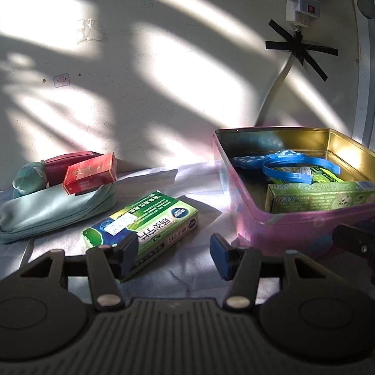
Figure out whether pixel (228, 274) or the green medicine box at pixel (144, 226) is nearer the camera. pixel (228, 274)
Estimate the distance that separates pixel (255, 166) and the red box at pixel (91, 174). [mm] 276 millimeters
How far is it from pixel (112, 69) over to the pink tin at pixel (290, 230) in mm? 384 millimeters
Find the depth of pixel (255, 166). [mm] 378 millimeters
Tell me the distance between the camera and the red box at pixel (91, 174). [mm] 312 millimeters
